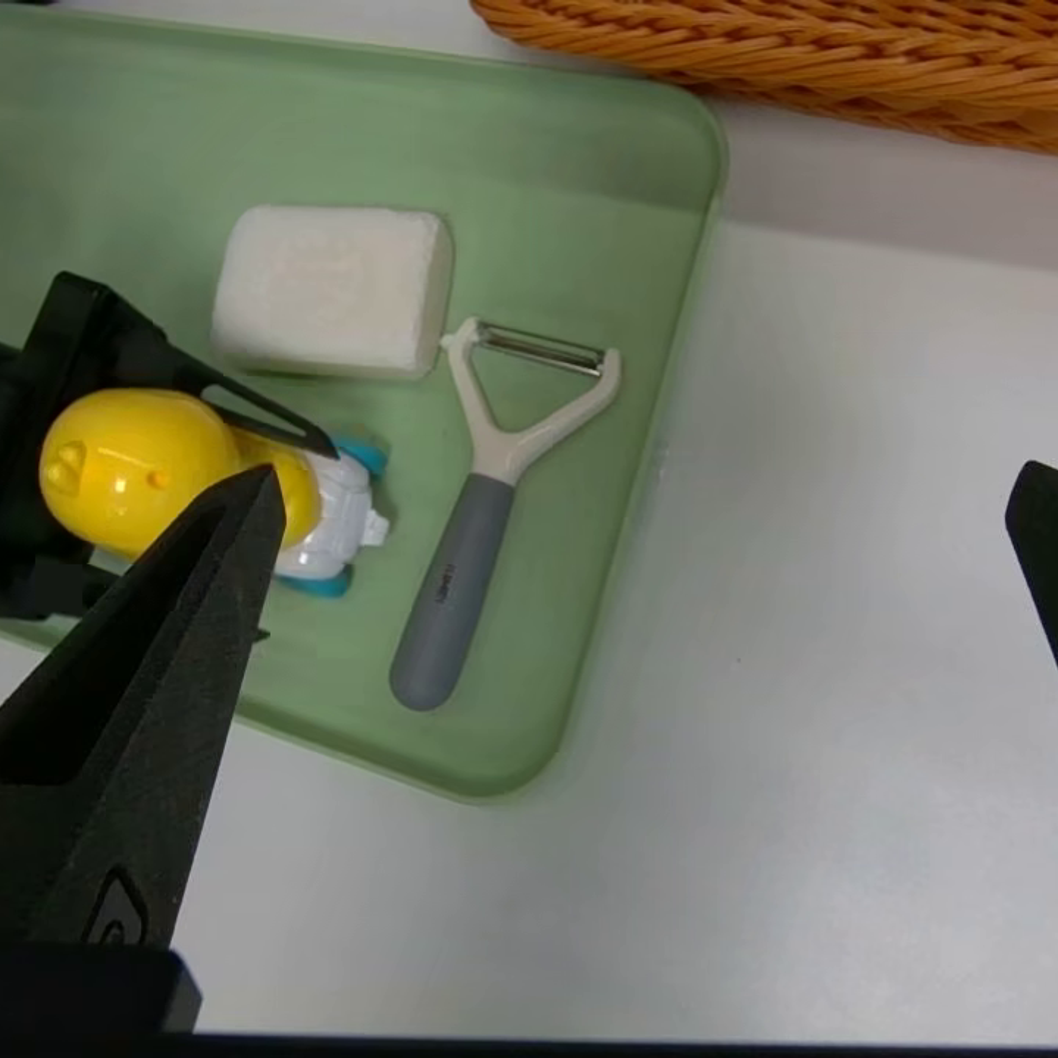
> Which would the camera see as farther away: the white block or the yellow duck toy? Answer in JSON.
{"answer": "white block"}
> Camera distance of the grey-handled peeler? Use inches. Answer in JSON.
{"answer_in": 13.1}
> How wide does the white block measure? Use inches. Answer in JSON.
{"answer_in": 2.4}
